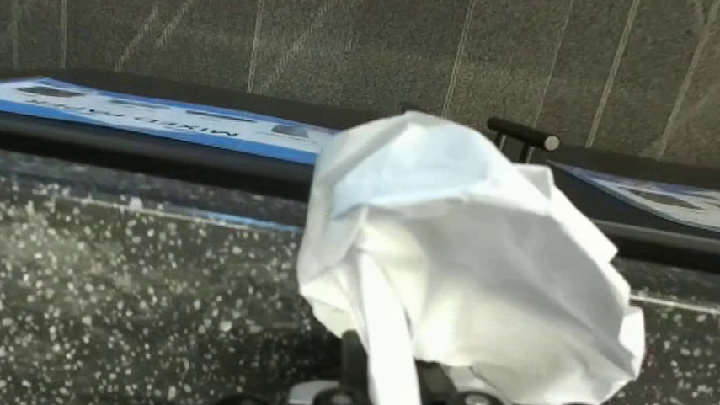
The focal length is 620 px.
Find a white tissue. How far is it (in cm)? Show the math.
Position in the image: (456, 258)
Edge pixels: (371, 122), (536, 404)
Apparent size = sqrt((536 - 371)**2 + (404 - 122)**2) = 327 px
Actual size ~ 8.5 cm
Depth = focal length * actual size / apparent size = 620 * 8.5 / 327 = 16.1 cm
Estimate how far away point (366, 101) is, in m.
0.98
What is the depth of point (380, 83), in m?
0.97
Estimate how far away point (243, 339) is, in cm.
18.5
